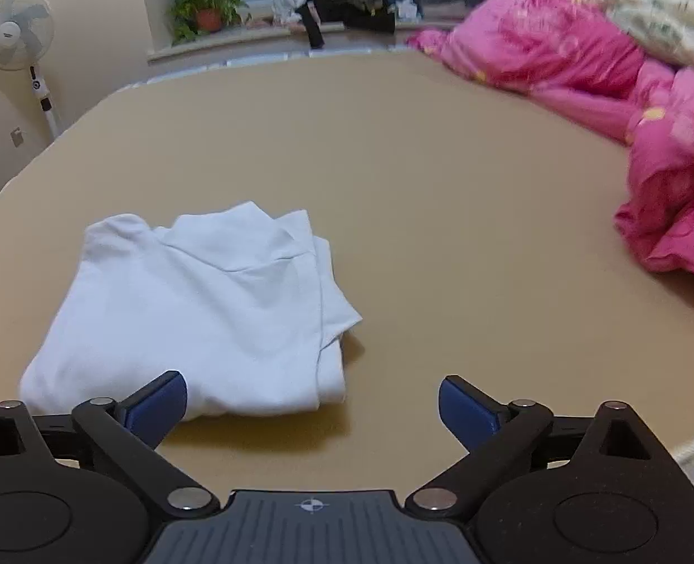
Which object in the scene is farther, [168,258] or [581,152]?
[581,152]

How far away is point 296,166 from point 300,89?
487 millimetres

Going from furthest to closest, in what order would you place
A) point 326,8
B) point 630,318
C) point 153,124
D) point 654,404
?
1. point 326,8
2. point 153,124
3. point 630,318
4. point 654,404

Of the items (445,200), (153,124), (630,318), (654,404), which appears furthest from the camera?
(153,124)

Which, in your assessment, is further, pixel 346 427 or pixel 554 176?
pixel 554 176

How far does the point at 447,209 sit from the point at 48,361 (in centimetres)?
49.8

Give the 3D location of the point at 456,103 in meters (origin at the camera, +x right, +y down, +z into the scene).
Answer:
(0.263, -0.418, 0.897)

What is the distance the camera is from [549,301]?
1.341ft

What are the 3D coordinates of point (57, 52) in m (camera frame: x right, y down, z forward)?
(-1.481, -1.206, 1.531)

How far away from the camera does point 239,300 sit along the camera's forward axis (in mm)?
350

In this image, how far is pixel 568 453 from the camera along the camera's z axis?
82 mm

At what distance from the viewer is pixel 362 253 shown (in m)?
0.48

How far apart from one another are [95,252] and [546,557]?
18.16 inches

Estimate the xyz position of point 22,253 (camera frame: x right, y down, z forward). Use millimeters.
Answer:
(-520, -47, 521)

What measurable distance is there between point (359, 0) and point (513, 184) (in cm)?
182.2

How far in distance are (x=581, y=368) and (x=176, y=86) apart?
1.37 metres

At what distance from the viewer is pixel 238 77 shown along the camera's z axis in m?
1.19

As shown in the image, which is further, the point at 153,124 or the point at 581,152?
the point at 153,124

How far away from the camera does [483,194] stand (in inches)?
22.68

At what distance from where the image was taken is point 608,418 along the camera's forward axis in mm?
78

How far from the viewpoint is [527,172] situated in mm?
629

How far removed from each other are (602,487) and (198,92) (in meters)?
1.28

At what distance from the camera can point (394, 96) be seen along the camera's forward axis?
94.3cm
